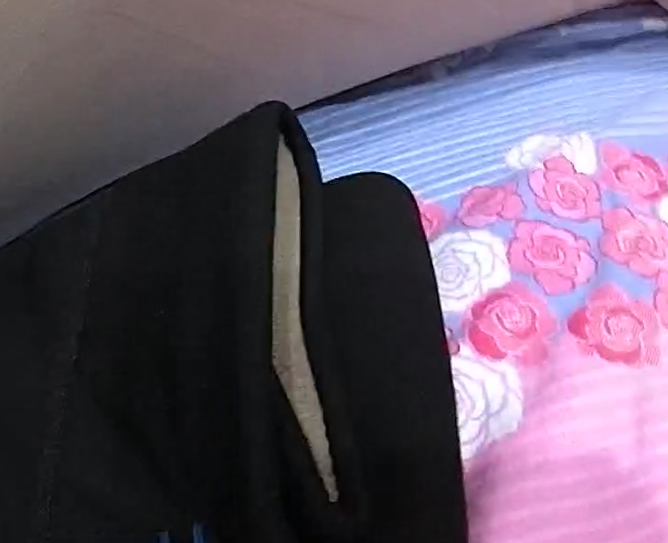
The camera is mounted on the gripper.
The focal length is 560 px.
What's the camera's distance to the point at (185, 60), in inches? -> It's 7.8 inches away.
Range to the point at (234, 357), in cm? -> It's roughly 12.6 centimeters from the lens.
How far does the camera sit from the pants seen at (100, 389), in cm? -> 14.0 centimeters from the camera.
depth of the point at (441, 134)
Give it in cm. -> I'd estimate 23.1 centimeters.
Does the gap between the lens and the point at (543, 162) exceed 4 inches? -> Yes
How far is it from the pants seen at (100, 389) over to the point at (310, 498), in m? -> I'd say 0.067 meters.
